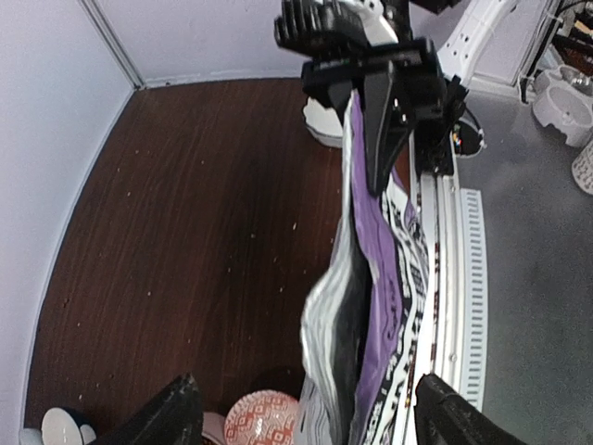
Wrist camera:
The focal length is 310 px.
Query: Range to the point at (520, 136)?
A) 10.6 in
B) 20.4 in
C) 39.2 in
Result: B) 20.4 in
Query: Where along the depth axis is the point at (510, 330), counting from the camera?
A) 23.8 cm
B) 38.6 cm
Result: B) 38.6 cm
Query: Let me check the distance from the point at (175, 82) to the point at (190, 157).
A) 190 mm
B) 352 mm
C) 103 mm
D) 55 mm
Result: B) 352 mm
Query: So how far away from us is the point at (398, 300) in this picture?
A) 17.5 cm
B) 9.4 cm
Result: A) 17.5 cm
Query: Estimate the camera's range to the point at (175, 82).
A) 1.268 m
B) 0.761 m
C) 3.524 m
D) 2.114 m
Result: B) 0.761 m
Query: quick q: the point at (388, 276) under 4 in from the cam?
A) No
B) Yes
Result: A) No
